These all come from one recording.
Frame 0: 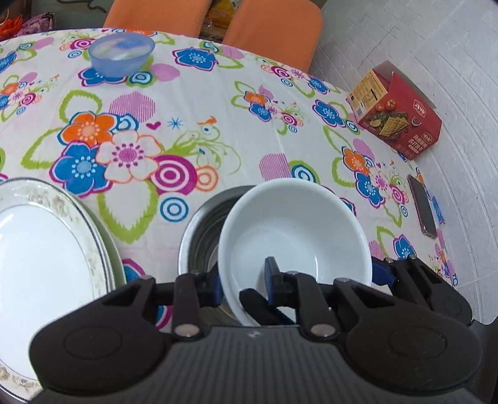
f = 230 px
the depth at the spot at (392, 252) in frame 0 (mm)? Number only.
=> 325
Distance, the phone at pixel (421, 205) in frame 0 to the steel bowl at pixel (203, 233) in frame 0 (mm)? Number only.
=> 500
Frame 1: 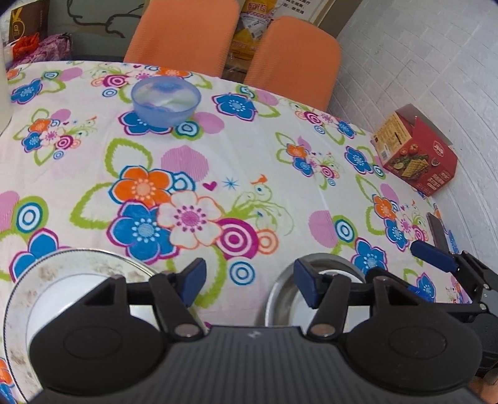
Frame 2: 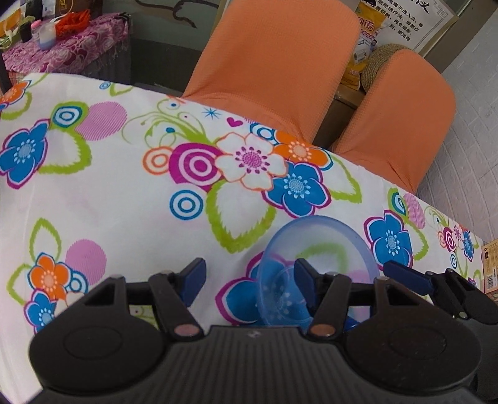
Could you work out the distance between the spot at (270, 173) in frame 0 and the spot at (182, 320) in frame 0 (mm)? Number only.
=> 236
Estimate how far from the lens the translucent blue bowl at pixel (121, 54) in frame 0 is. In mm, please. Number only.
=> 262
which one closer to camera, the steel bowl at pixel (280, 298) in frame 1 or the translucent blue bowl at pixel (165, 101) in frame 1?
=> steel bowl
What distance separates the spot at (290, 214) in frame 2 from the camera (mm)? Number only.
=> 208
